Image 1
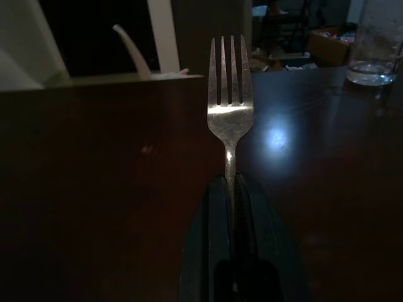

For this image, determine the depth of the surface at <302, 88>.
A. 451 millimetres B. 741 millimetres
A
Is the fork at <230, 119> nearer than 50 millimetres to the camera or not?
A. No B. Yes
A
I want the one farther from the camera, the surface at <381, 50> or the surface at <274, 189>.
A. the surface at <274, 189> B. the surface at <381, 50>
B
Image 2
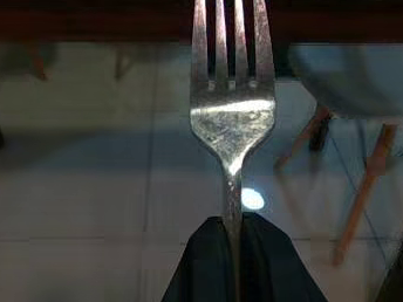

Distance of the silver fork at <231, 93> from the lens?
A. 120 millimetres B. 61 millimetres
A
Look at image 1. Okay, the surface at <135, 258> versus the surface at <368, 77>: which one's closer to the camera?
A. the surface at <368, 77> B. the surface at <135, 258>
B
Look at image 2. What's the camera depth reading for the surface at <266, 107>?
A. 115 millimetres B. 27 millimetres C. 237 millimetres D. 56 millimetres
A
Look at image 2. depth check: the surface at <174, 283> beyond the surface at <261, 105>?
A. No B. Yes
A
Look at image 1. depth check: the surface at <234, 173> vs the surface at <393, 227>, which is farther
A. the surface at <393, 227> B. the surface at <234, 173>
A
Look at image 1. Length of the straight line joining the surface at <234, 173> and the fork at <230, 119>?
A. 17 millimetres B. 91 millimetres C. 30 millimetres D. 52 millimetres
C
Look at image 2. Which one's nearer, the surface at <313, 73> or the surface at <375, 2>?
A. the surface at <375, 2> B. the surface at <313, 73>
A
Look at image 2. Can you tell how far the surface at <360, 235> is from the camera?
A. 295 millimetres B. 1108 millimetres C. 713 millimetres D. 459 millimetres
B
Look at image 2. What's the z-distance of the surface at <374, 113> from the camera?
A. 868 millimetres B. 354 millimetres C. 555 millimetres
A
